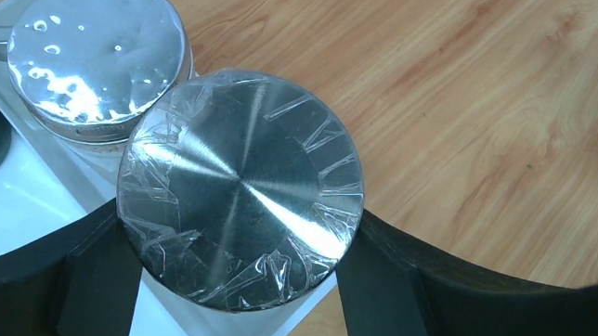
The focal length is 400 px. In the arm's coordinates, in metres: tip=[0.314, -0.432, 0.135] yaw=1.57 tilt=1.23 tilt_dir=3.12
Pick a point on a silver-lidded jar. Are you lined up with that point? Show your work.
Silver-lidded jar: pixel (100, 52)
Where the gripper would land if it went straight down: (238, 199)
Offset right in the picture ≈ -0.045 m
Offset up in the picture ≈ 0.037 m
Picture right, in the arm's axes = (cos(yaw), sin(yaw)) = (cos(1.57), sin(1.57)) = (0.001, 1.000)
Picture up, in the arm's axes = (-sin(yaw), cos(yaw)) = (-1.000, 0.001)
Move = offset right × picture right + offset up × picture up = -0.045 × (0.001, 1.000) + 0.037 × (-1.000, 0.001) = (-0.037, -0.045) m
Target = tip + move = (0.314, -0.432) + (-0.037, -0.045) = (0.277, -0.477) m
Distance to move = √((-0.037)² + (-0.045)²) = 0.058 m
Lined up (within 0.02 m)? 0.058 ≥ 0.02, so no
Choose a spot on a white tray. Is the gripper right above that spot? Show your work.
White tray: pixel (43, 189)
Where the gripper would land if it went straight down: (238, 199)
Offset right in the picture ≈ -0.123 m
Offset up in the picture ≈ 0.030 m
Picture right, in the arm's axes = (cos(yaw), sin(yaw)) = (cos(1.57), sin(1.57)) = (0.001, 1.000)
Picture up, in the arm's axes = (-sin(yaw), cos(yaw)) = (-1.000, 0.001)
Move = offset right × picture right + offset up × picture up = -0.123 × (0.001, 1.000) + 0.030 × (-1.000, 0.001) = (-0.030, -0.123) m
Target = tip + move = (0.314, -0.432) + (-0.030, -0.123) = (0.284, -0.555) m
Distance to move = √((-0.030)² + (-0.123)²) = 0.127 m
Lined up (within 0.02 m)? 0.127 ≥ 0.02, so no
